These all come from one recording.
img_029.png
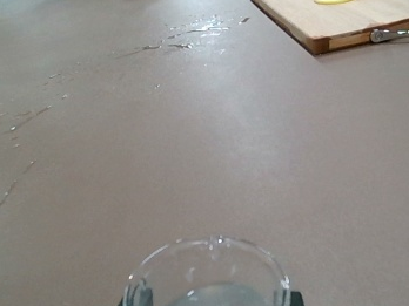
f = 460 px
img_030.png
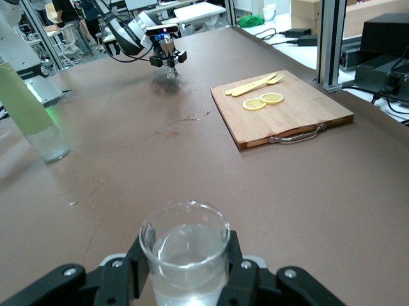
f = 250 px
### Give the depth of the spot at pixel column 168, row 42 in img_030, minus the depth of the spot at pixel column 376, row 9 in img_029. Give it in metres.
0.32 m

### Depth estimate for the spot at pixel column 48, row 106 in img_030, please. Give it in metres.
1.01 m

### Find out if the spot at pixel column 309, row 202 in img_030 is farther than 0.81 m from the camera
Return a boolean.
false

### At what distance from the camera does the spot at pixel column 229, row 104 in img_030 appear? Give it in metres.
0.64 m

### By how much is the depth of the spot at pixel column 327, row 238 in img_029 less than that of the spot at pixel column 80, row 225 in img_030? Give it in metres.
0.19 m

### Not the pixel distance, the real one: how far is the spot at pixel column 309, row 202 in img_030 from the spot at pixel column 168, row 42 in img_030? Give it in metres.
0.70 m

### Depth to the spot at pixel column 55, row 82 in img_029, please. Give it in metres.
0.55 m

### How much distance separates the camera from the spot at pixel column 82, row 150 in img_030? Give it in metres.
0.64 m

